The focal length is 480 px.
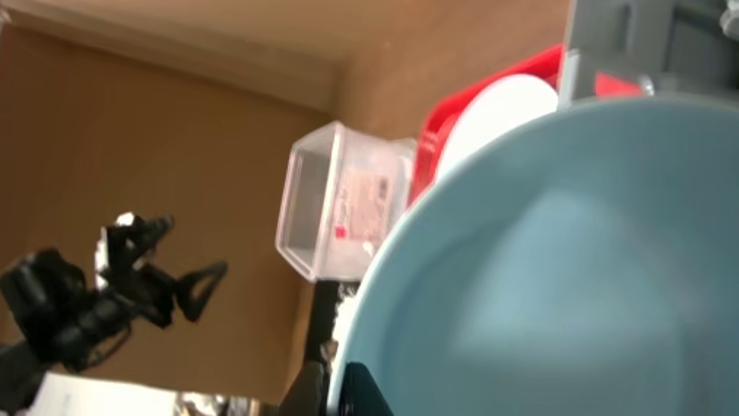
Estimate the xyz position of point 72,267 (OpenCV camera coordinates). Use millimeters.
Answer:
(-339, 68, 513)

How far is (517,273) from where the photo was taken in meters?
0.128

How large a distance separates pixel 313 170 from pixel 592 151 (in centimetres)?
72.0

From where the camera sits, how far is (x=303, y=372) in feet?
0.278

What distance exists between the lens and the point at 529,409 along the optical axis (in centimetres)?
13.4

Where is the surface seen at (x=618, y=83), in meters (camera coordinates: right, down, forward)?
(0.101, -0.050, 0.199)

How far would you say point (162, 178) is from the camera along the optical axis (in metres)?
1.002

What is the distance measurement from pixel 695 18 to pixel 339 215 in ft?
1.204

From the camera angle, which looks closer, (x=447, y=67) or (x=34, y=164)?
(x=447, y=67)

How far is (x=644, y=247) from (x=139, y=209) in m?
1.026

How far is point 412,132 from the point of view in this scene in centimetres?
60.2

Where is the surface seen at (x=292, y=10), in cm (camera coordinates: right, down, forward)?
(-13.8, -35.2, 83.7)

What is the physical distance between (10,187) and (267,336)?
0.618 m

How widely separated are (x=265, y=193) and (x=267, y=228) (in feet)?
0.262

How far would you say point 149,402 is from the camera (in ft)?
7.980

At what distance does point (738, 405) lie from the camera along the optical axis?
0.432ft

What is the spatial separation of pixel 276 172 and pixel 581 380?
98.7 cm

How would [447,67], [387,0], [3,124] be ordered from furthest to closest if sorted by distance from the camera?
1. [3,124]
2. [387,0]
3. [447,67]

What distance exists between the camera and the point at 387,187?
0.542 metres

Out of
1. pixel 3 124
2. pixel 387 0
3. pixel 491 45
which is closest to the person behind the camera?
pixel 491 45

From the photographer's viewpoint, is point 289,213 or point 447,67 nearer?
point 447,67

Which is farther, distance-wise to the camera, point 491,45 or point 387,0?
point 387,0

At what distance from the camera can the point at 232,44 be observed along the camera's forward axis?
1.027m
